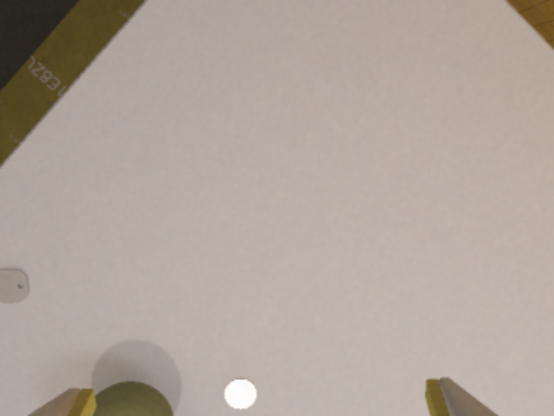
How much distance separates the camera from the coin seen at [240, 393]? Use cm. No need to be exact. 50 centimeters
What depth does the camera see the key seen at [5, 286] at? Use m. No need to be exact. 0.48 meters
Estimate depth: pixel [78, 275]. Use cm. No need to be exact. 48 centimeters
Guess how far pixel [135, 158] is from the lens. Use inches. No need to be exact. 19 inches
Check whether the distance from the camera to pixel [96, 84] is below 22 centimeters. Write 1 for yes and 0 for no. 0
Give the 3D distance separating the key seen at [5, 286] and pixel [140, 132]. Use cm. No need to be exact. 15 centimeters
